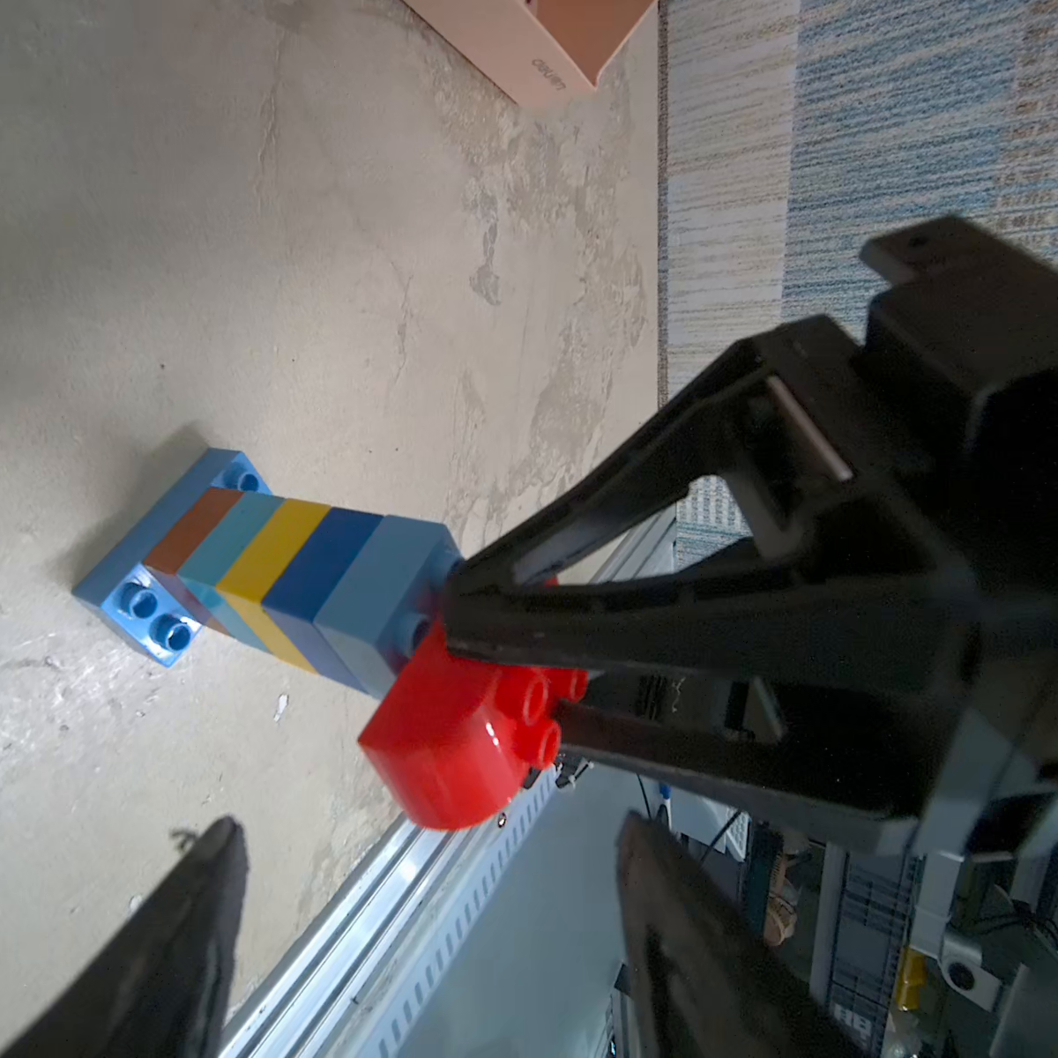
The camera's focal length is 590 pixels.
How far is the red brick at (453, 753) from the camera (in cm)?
11.0
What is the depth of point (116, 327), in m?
0.180
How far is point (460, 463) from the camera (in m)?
0.340
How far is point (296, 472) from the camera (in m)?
0.243
